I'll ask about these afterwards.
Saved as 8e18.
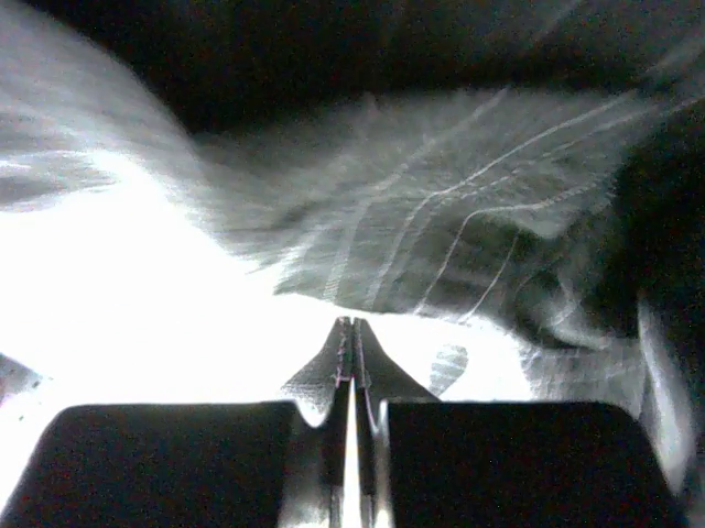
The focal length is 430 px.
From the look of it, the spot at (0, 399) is 483 mm from the camera.
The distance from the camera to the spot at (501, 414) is 35 mm.
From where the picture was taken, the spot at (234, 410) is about 35 mm away.
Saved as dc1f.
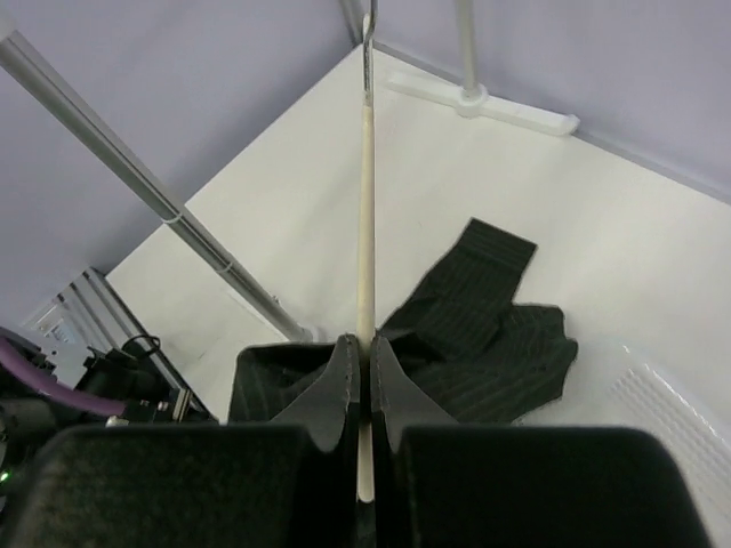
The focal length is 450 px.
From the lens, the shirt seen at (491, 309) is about 619 mm away.
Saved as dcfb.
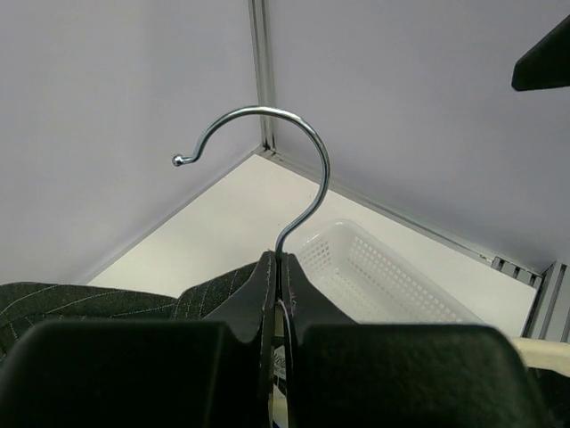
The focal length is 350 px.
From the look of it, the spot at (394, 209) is 816 mm from the camera.
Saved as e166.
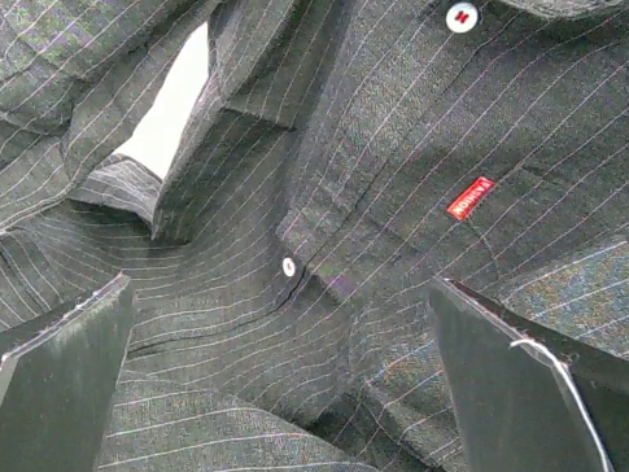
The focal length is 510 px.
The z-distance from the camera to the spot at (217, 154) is 350 mm.
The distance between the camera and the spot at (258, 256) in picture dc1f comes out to 762 mm.
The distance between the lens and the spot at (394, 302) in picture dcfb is 617 mm.
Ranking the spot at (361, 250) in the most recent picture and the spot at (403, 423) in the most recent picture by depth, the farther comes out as the spot at (361, 250) in the most recent picture.
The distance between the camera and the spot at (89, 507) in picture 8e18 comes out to 31 mm.
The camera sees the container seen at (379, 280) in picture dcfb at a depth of 619 mm.
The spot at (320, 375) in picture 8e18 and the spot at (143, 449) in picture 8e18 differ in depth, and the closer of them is the spot at (143, 449) in picture 8e18.
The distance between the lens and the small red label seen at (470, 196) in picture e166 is 215 mm.
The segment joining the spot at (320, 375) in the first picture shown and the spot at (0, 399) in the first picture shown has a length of 570 mm.
